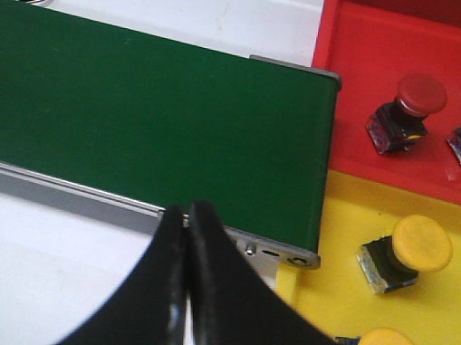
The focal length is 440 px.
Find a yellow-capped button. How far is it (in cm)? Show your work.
Position in the image: (408, 253)
Endpoints: (412, 268), (433, 220)
Size in the image = √((433 − 412)² + (268 − 220)²) = 52 px
True size ≈ 3.6 cm
Distance = focal length × true size ÷ size in the image = 440 × 3.6 ÷ 52 = 30.5 cm
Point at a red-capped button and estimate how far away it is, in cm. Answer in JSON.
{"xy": [407, 114], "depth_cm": 36.1}
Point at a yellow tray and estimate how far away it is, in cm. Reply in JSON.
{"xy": [324, 308], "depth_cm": 33.8}
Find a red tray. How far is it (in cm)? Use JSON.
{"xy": [379, 19], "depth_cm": 49.6}
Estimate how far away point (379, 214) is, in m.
0.38
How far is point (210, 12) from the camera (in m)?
0.50
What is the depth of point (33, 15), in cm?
39.2
